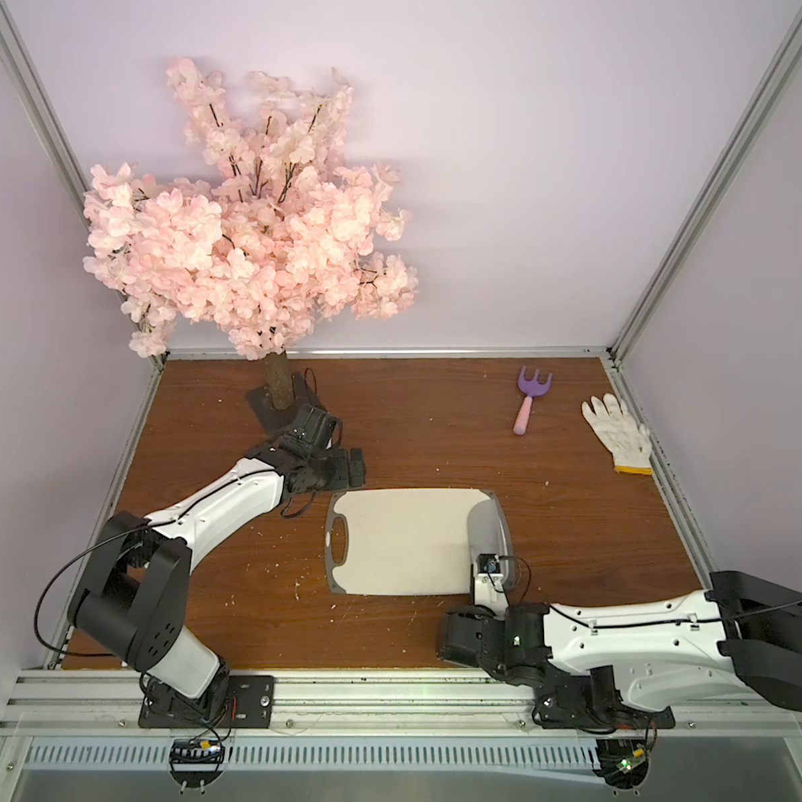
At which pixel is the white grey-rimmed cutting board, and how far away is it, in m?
(405, 543), 0.918 m
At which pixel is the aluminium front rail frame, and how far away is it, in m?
(391, 705), 0.763 m
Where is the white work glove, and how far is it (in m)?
(629, 443), 1.053 m
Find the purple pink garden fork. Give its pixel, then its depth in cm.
(535, 387), 115.1 cm
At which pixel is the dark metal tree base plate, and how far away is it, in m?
(275, 420), 1.106 m
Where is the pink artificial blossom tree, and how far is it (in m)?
(256, 246), 0.736 m
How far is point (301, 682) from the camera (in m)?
0.786
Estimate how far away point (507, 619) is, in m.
0.607
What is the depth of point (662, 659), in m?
0.489
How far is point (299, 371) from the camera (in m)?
1.217
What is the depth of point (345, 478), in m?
0.805
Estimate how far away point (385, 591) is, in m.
0.856
